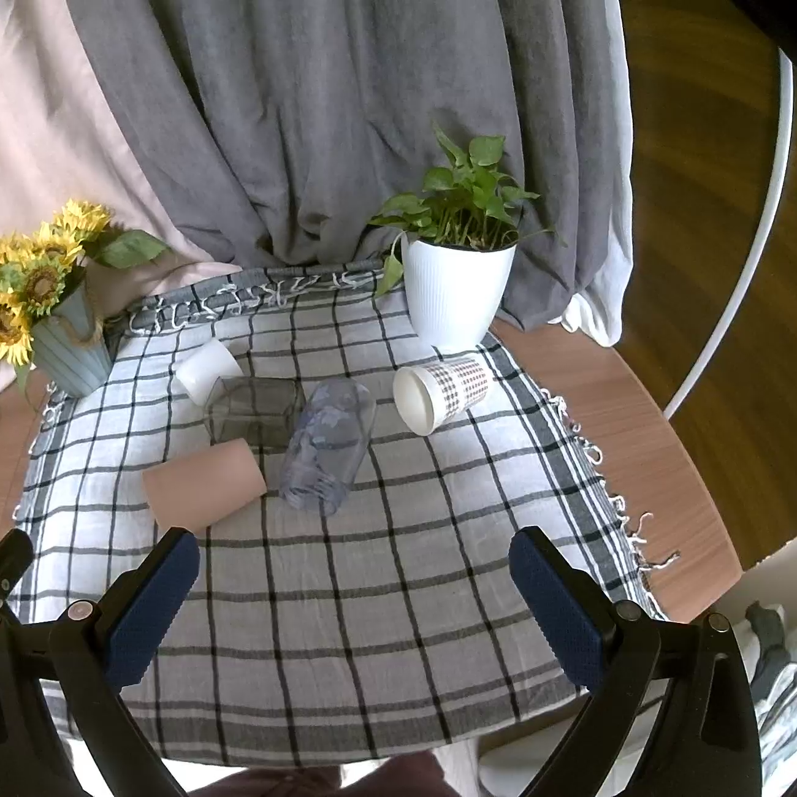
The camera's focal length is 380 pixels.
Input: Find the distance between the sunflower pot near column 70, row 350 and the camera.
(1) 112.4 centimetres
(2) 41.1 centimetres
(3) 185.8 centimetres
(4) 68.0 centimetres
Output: 2
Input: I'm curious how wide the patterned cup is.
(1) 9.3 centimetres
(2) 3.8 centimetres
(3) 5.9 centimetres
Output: 3
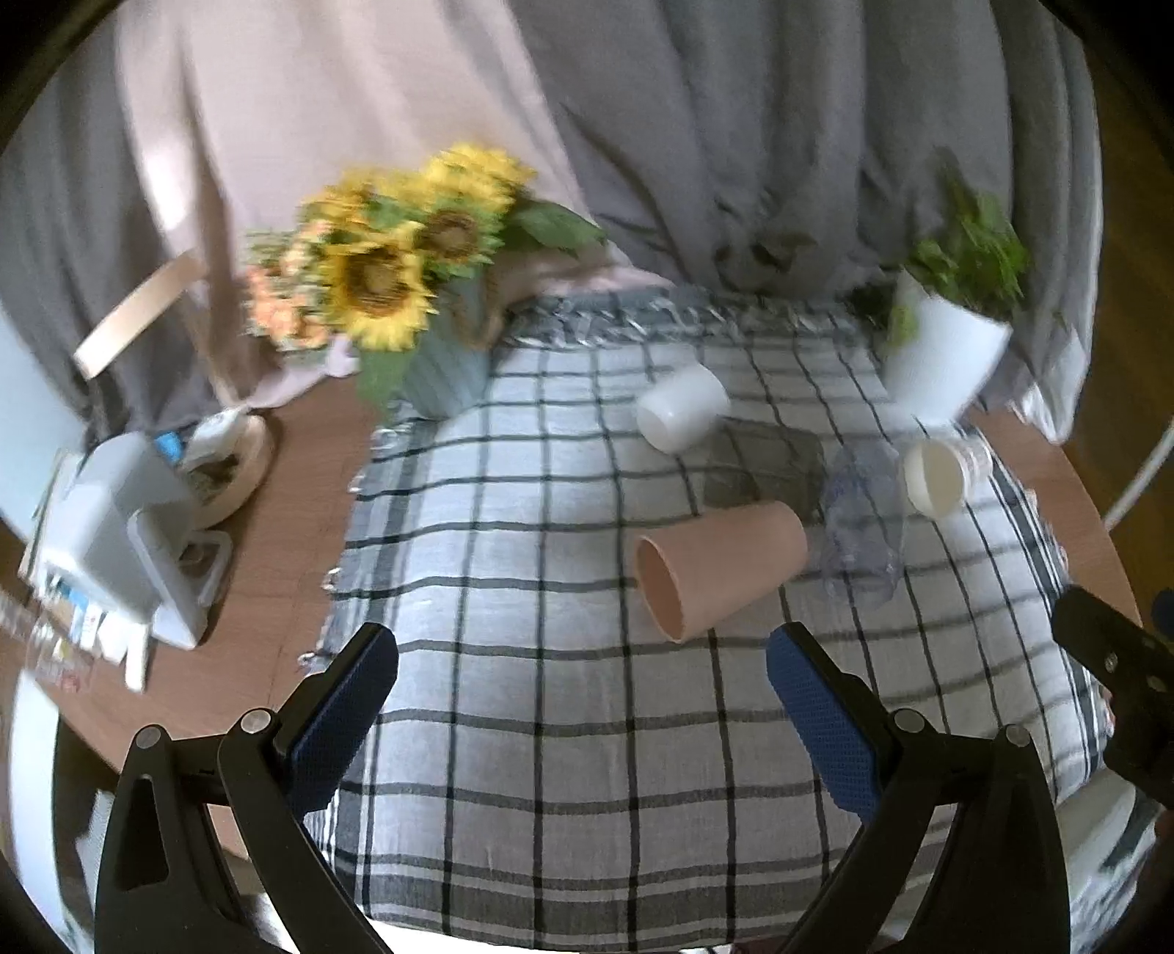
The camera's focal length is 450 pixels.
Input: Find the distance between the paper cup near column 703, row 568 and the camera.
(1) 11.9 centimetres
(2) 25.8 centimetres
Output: 2
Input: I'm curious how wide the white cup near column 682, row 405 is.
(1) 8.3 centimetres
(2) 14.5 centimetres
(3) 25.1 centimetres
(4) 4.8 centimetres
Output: 1
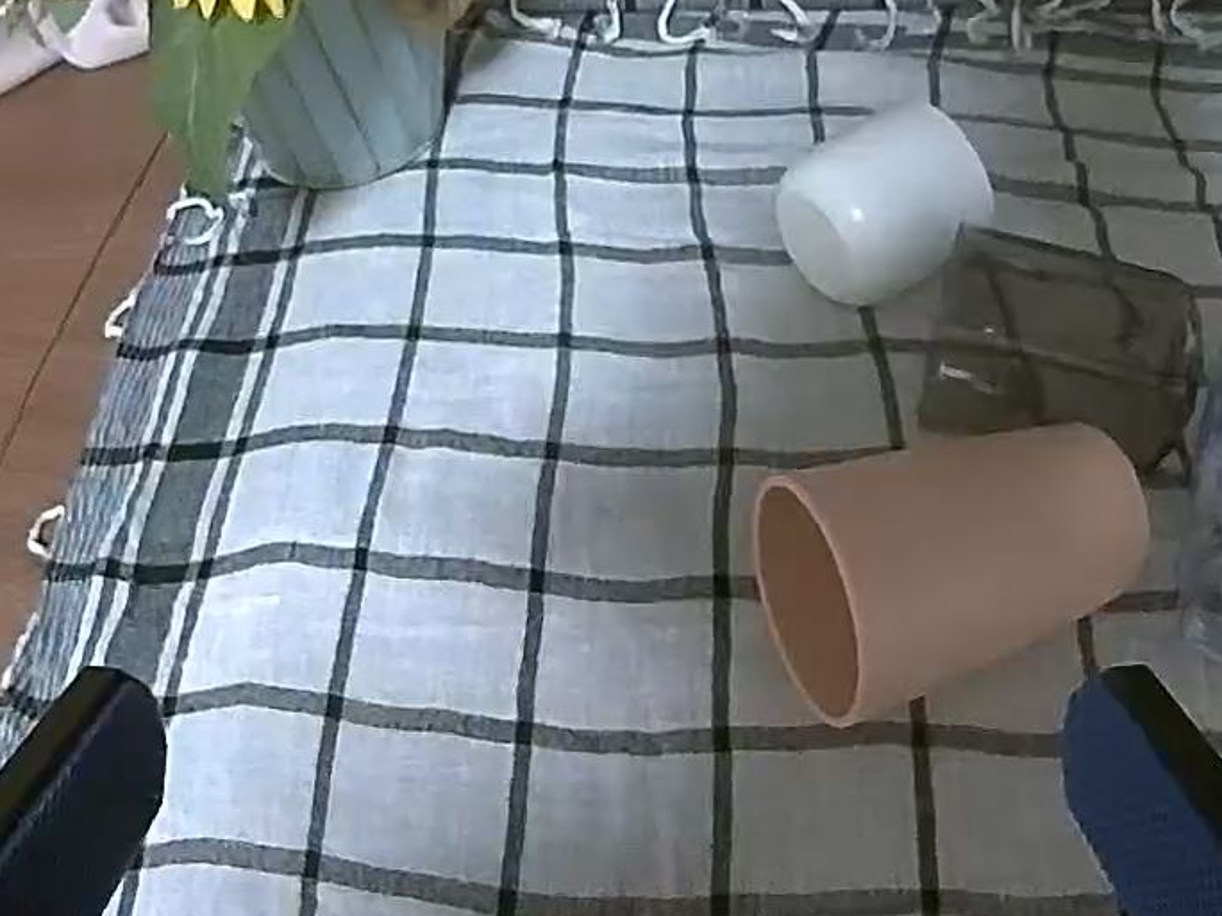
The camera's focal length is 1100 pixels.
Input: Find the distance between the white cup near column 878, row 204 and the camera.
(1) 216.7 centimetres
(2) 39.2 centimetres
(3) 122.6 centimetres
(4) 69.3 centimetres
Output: 2
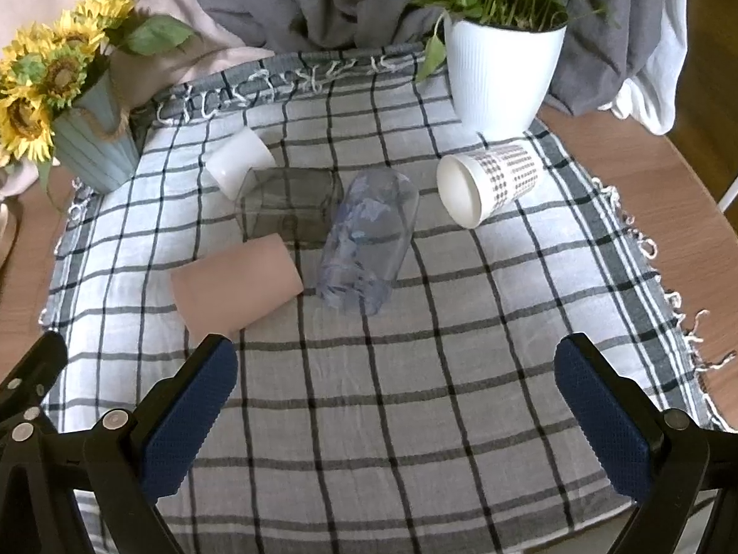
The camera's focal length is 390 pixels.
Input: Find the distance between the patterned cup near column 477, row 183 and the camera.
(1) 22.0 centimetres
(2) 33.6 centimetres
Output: 2
